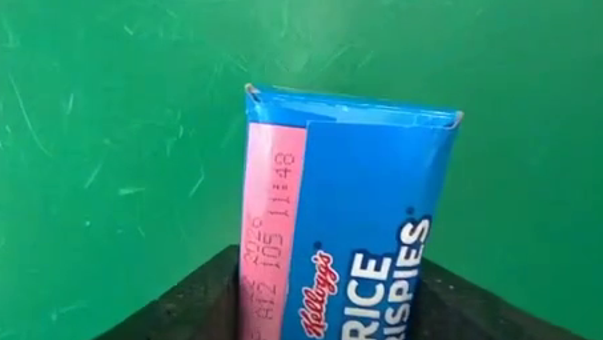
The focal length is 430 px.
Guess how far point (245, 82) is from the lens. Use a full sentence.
The estimated depth of point (245, 82) from the camera is 19.9 cm.

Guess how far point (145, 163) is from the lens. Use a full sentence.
The estimated depth of point (145, 163) from the camera is 20.0 cm.

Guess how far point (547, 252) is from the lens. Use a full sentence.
The estimated depth of point (547, 252) from the camera is 23.5 cm.

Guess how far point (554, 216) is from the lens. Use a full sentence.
The estimated depth of point (554, 216) from the camera is 23.1 cm.

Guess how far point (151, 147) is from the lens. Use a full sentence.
The estimated depth of point (151, 147) from the camera is 19.9 cm.

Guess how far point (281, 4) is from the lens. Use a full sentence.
The estimated depth of point (281, 4) from the camera is 19.4 cm.

